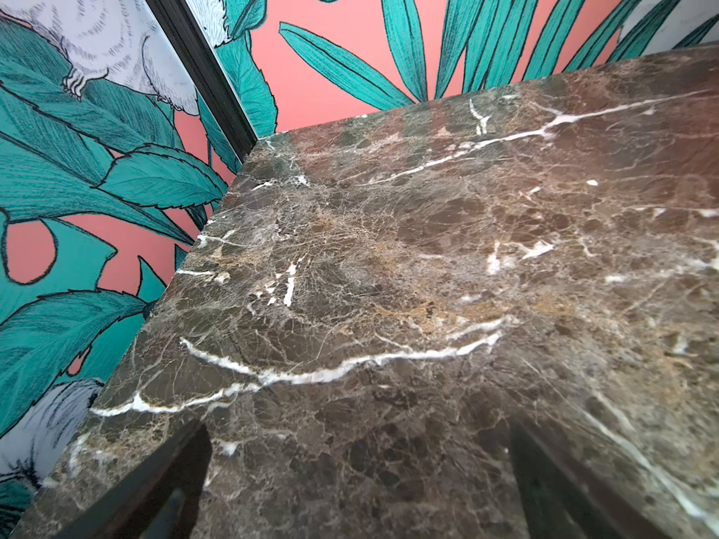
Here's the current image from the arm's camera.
Measured from the camera, the surface at 463,134 is 300 millimeters away.
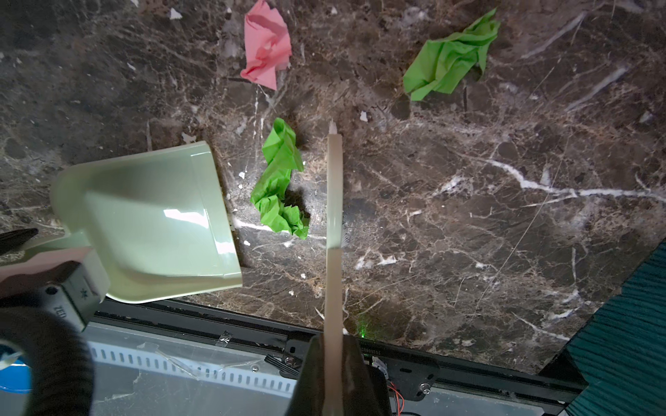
Measured from the camera, the surface at 543,27 is 164 millimeters away.
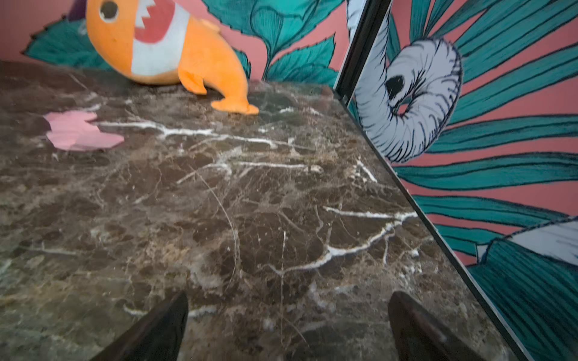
Measured from the camera, the surface at 420,160 is 313 millimeters away.
